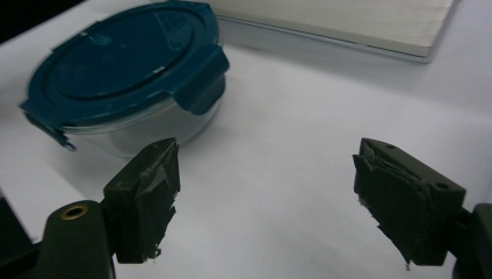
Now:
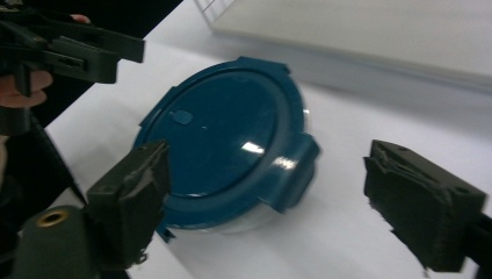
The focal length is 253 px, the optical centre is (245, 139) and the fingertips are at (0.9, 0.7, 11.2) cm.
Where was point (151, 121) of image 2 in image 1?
[68, 46]
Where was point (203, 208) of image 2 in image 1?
[103, 103]
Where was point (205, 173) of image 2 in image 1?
[113, 78]
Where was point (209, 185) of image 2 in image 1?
[114, 85]
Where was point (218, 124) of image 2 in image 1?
[136, 44]
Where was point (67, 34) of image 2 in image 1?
out of view
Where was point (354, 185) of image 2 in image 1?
[264, 120]
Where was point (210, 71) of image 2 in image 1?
[139, 9]
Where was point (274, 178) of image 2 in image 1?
[180, 76]
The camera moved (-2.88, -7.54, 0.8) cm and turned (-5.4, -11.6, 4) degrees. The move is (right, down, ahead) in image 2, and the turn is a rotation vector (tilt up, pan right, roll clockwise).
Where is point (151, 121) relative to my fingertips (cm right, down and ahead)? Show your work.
Same point in image 1: (68, 46)
Lens distortion: small
Corrected for the turn = (68, 46) rotated by (5.4, 11.6, -4) degrees = (125, 40)
Shift in y = 40 - 121 = -81 px
Pixels from centre = 40 - 139 = -99 px
Depth = (focal length * move down - pixels from centre * move ahead) / shift = (253 * (-7.54) - (-99) * 0.8) / (-81) = (-1907.62 - (-79.2)) / (-81) = -1828.42 / (-81) = 22.6 cm
Right of the camera = (x - centre x) * depth / focal length = (151 - 245) * 22.6 / 253 = -8.4 cm
Down from the camera = (y - centre y) * depth / focal length = (121 - 139) * 22.6 / 253 = -1.6 cm
From the fingertips = (right, down, depth) - fingertips = (-8.4, -1.6, 22.6) - (0.9, 0.7, 11.2) = (-9.3, -2.3, 11.4) cm
Between the fingers? no
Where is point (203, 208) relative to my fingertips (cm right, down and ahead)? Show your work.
Same point in image 1: (103, 103)
Lens distortion: small
Corrected for the turn = (103, 103) rotated by (5.4, 11.6, -4) degrees = (160, 90)
Shift in y = 90 - 208 = -118 px
Pixels from centre = 90 - 139 = -49 px
Depth = (focal length * move down - pixels from centre * move ahead) / shift = (253 * (-7.54) - (-49) * 0.8) / (-118) = (-1907.62 - (-39.2)) / (-118) = -1868.42 / (-118) = 15.8 cm
Right of the camera = (x - centre x) * depth / focal length = (203 - 245) * 15.8 / 253 = -2.6 cm
Down from the camera = (y - centre y) * depth / focal length = (208 - 139) * 15.8 / 253 = 4.3 cm
From the fingertips = (right, down, depth) - fingertips = (-2.6, 4.3, 15.8) - (0.9, 0.7, 11.2) = (-3.5, 3.6, 4.6) cm
Between the fingers? no
